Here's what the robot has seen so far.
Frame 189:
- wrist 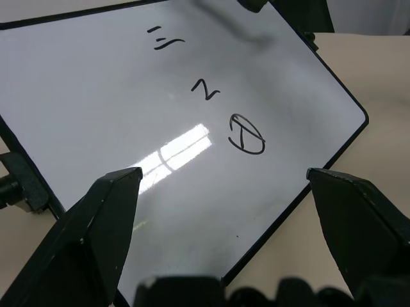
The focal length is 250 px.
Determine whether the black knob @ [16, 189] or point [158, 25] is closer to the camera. The black knob @ [16, 189].
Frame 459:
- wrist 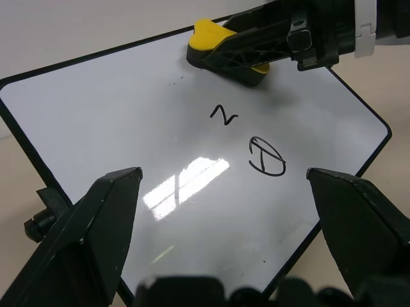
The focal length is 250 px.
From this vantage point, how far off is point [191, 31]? Roughly 0.232 m.
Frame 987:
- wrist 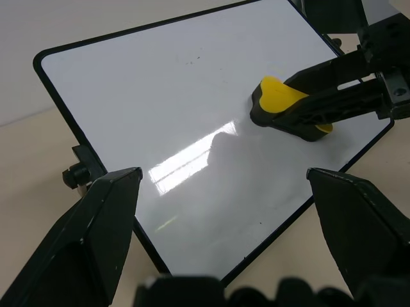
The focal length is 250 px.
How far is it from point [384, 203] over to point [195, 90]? Roughly 0.164 m.
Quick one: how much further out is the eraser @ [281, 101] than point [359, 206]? Roughly 0.130 m.
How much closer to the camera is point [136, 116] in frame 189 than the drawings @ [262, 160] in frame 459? 0.028 m.
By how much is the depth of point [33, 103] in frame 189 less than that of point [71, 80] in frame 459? 0.028 m.
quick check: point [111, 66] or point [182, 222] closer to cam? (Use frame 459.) Point [182, 222].
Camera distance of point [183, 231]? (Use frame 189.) Roughly 0.145 m.
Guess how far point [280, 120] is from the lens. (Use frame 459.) Roughly 0.216 m.
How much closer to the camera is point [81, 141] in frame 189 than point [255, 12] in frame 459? 0.056 m.
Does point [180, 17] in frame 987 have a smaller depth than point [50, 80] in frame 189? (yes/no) No.
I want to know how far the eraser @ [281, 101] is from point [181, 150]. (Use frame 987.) Roughly 0.090 m.
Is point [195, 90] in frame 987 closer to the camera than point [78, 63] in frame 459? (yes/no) No.
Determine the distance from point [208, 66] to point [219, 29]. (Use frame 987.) Roughly 0.052 m.
